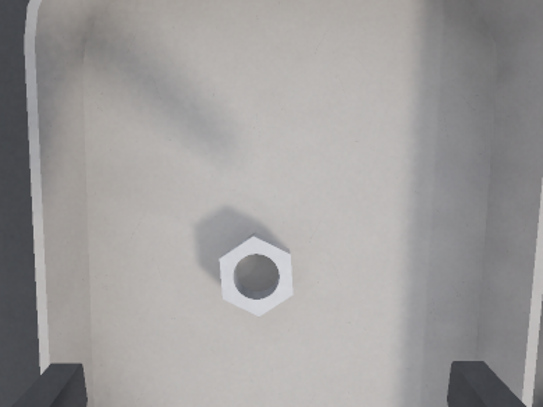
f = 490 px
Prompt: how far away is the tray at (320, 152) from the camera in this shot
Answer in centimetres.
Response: Roughly 18.6 cm.

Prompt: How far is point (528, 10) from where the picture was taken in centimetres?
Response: Depth: 15.8 cm.

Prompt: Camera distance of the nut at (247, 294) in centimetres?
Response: Estimated at 17.9 cm.

